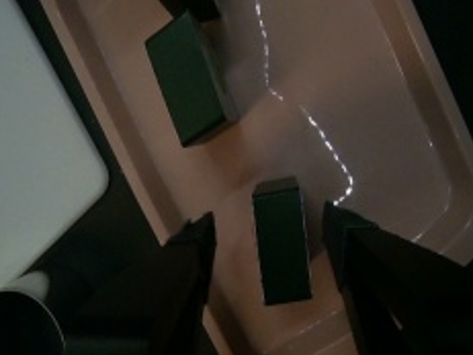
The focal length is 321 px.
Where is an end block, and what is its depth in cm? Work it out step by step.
Location: (281, 263)
Opposite edges: (259, 243), (305, 238)
Apparent size = √((305 - 259)² + (243 - 238)²) = 46 px
Real size ≈ 1.9 cm
Depth = focal length × real size / apparent size = 321 × 1.9 / 46 = 13.3 cm
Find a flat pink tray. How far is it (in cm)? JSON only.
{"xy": [400, 89], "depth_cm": 15.9}
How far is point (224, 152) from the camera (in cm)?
16.6
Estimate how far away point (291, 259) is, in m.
0.129
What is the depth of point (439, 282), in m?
0.080
